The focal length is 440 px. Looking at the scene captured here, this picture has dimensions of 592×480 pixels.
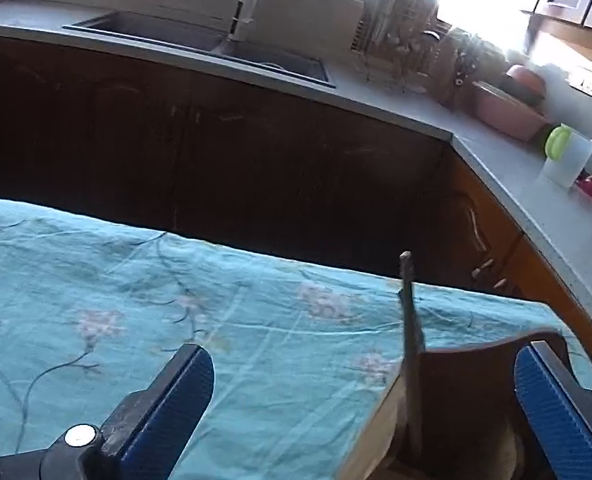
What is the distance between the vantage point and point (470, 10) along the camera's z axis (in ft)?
5.112

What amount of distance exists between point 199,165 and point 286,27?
64.2 centimetres

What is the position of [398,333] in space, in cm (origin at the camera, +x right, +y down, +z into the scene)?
(10.7, 10.1, 44.7)

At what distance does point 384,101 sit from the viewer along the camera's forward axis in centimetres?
117.8

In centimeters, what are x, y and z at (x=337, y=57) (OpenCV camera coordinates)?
(13.7, -66.1, 147.7)

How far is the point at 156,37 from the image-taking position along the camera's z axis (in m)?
1.168

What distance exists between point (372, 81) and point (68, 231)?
1.183 meters

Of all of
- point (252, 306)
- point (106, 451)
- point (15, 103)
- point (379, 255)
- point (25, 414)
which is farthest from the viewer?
point (379, 255)

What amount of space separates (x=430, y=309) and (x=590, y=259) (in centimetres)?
41.8

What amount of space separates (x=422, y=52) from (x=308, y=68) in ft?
1.346

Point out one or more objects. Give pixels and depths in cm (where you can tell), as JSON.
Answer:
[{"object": "floral teal tablecloth", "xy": [49, 330], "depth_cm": 32.7}, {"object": "dark fork handle", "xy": [411, 367]}, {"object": "sink", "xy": [205, 37]}, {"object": "wooden utensil holder", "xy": [454, 463], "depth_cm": 21.7}]

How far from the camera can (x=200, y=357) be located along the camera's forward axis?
4.35 inches

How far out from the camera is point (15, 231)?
400mm

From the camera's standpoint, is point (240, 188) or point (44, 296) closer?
point (44, 296)

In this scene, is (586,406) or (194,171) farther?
(194,171)

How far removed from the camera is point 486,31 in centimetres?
160.1

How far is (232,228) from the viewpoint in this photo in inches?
50.02

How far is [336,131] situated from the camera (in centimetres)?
111.7
